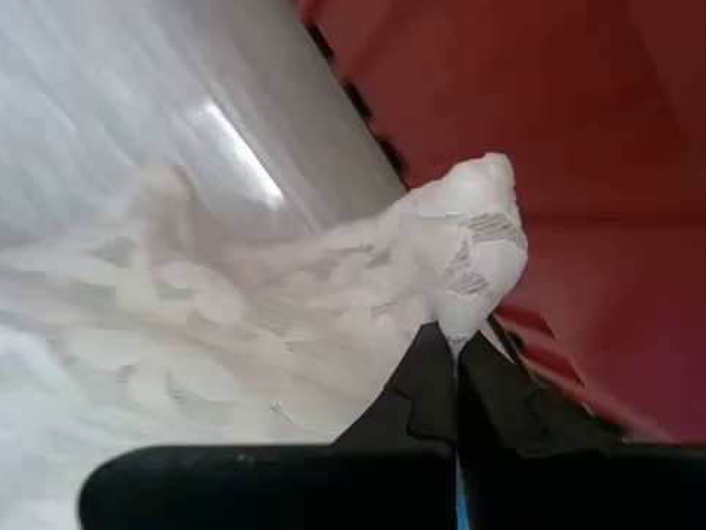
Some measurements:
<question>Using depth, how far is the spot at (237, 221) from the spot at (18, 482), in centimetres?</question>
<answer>Roughly 16.7 cm</answer>
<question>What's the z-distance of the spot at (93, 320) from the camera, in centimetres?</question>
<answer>Roughly 25.0 cm</answer>
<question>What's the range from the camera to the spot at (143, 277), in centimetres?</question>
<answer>Roughly 25.5 cm</answer>
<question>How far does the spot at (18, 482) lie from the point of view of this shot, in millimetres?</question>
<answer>Roughly 253 mm</answer>
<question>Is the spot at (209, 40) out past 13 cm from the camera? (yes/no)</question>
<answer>Yes</answer>
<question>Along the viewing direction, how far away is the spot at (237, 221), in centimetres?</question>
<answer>Roughly 26.4 cm</answer>
